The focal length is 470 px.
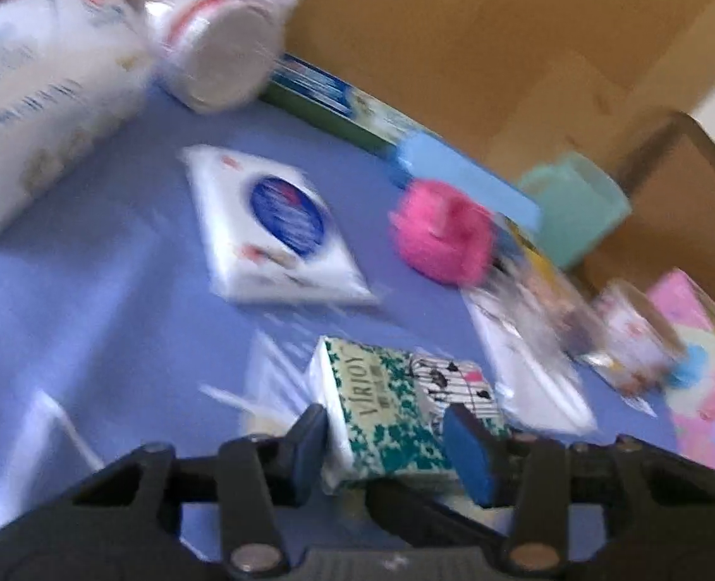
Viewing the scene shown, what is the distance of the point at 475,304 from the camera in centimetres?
28.0

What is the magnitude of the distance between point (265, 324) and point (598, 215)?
1.109ft

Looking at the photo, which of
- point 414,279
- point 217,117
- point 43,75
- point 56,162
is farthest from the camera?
point 217,117

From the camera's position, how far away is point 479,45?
0.393m

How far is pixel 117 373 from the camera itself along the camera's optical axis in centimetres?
13.5

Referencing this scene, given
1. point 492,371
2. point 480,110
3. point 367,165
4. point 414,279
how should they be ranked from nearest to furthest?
point 492,371, point 414,279, point 367,165, point 480,110

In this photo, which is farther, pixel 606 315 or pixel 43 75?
pixel 606 315

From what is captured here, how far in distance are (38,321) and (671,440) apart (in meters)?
0.400

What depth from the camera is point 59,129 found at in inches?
6.00

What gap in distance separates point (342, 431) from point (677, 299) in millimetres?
422

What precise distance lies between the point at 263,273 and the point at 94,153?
11.2 cm

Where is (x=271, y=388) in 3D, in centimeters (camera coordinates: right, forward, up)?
(-3.1, 16.5, -3.5)

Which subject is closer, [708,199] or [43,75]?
[43,75]

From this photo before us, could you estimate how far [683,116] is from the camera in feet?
1.325

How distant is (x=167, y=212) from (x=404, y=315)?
0.126 m

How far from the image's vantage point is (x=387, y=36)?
1.297 feet

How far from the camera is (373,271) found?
254 millimetres

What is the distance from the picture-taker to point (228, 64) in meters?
0.281

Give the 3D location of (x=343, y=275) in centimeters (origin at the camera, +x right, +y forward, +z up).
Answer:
(-0.6, 21.3, 0.7)

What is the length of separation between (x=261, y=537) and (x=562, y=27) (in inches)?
18.57

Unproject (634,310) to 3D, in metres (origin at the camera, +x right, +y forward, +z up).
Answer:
(0.199, 0.299, -0.013)

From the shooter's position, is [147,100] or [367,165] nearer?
[147,100]

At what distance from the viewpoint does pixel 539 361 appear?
0.831 feet
